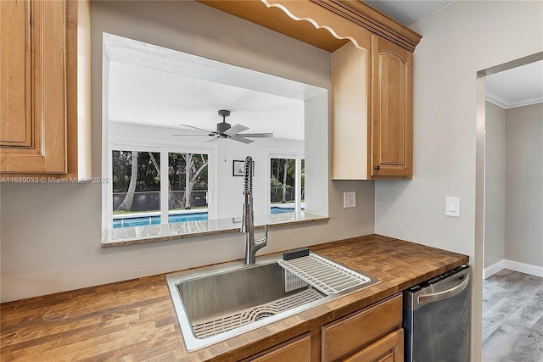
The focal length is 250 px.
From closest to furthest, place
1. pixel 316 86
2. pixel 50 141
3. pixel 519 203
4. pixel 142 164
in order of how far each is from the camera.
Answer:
pixel 50 141
pixel 316 86
pixel 519 203
pixel 142 164

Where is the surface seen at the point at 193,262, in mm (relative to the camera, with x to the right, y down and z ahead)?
(-394, 409, 1252)

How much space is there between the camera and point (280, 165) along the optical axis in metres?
5.97

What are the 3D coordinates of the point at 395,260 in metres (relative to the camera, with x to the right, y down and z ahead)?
(0.67, 0.43, 1.34)

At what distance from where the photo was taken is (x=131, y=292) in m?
1.01

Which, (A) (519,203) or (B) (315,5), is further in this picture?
(A) (519,203)

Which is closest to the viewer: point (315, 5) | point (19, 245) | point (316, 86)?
point (19, 245)

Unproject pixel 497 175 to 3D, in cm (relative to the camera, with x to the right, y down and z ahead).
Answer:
(307, -7, 339)

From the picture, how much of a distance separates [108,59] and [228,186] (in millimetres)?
4006

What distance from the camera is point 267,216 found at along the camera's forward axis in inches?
67.7

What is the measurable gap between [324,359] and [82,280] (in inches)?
39.5

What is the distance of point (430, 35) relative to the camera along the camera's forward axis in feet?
5.23

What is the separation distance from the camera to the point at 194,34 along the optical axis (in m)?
1.24

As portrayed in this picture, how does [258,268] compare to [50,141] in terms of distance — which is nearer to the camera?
[50,141]

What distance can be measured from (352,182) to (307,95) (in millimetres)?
711

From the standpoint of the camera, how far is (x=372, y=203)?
193cm

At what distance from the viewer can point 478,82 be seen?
55.3 inches

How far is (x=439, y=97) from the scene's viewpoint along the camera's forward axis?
1547 millimetres

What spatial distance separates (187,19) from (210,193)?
4.06m

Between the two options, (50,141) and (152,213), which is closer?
(50,141)

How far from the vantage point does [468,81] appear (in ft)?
4.65

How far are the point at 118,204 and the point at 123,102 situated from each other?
2.07 m

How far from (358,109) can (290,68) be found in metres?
0.49
